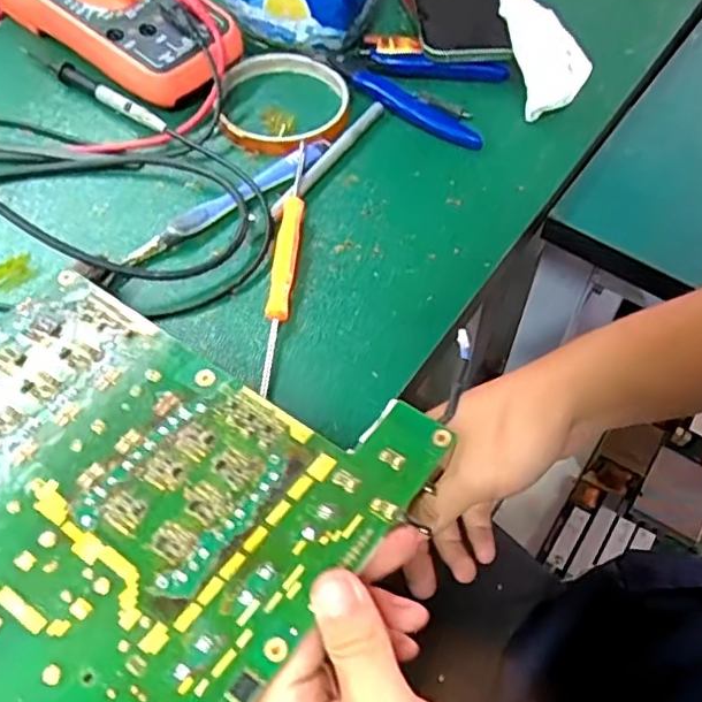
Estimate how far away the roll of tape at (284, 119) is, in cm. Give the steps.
Edge pixels: (221, 104), (349, 104)
True span ≈ 8.0 cm
Apparent span = 349 − 221 = 128 px
Focal length ≈ 660 px
Depth = focal length × true span / apparent span = 660 × 8.0 / 128 = 41.2 cm
